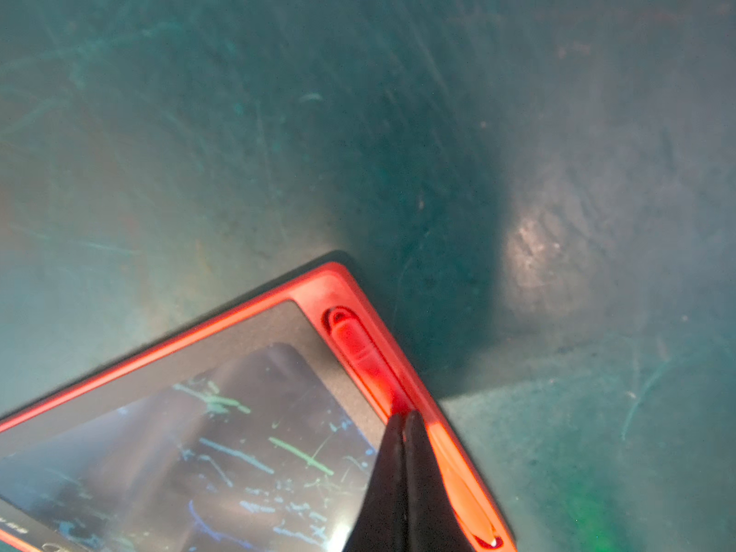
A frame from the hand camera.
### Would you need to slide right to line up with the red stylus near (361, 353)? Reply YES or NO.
NO

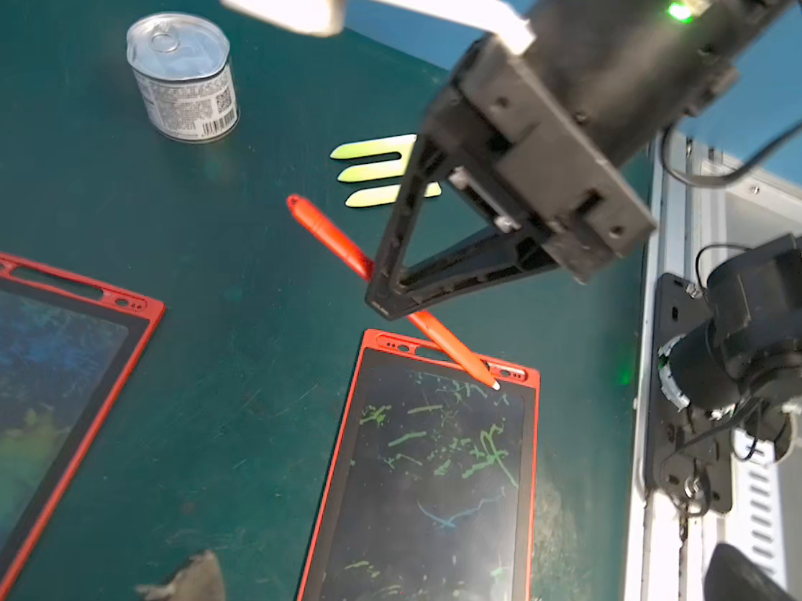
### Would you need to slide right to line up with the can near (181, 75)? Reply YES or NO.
NO

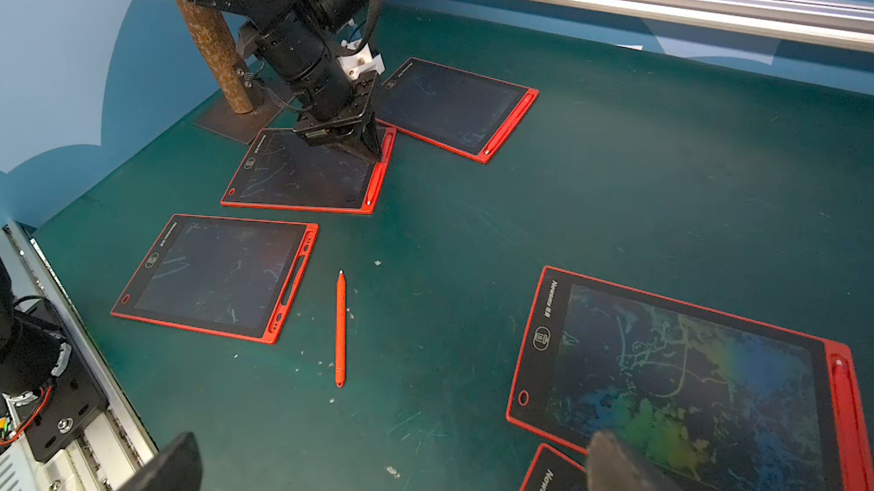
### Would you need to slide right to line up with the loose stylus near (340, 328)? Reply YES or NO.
NO

